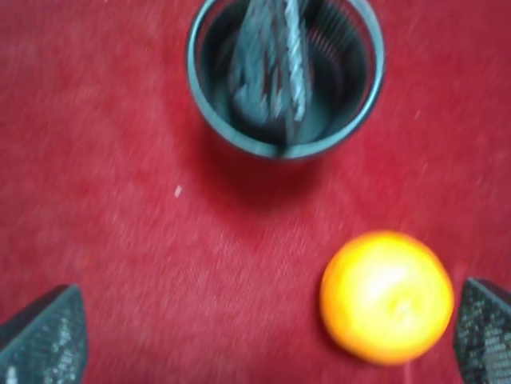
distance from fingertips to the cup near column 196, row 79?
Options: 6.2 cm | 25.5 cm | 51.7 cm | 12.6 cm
12.6 cm
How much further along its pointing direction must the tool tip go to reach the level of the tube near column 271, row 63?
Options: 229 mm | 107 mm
107 mm
